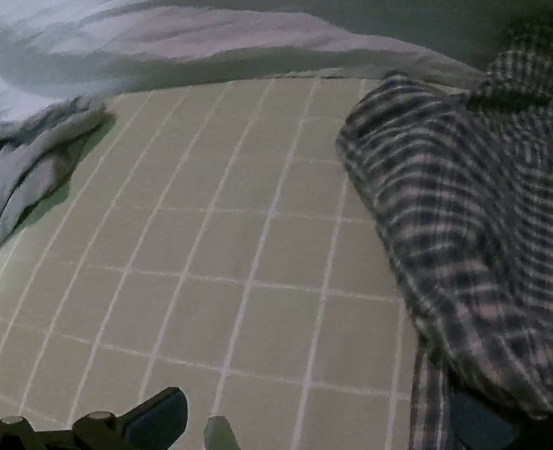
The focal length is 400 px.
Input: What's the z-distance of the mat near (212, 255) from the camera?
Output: 21.6 cm
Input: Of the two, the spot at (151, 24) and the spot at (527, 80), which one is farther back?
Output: the spot at (151, 24)
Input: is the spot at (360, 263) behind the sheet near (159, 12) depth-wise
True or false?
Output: false
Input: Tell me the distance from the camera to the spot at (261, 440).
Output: 14.8 cm
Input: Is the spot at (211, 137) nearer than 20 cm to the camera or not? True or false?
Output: false
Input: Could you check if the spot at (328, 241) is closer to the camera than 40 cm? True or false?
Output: true
